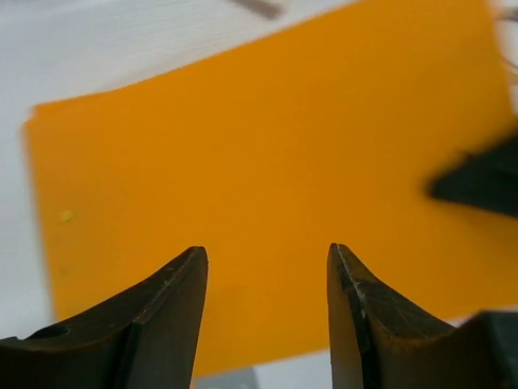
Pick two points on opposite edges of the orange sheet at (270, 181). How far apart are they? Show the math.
True size ≈ 31.0 cm
Edges: (42, 234), (517, 125)
Size in pixels = √((517 - 42)² + (234 - 125)²) = 487 px
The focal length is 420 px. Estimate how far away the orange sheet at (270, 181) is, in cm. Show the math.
Depth = focal length · true size / size in pixels = 420 · 31.0 / 487 = 26.7 cm
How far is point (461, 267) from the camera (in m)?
0.24
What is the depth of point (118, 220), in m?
0.29
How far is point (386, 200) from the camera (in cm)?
24.9
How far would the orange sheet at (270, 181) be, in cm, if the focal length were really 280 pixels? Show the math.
Depth = focal length · true size / size in pixels = 280 · 31.0 / 487 = 17.8 cm
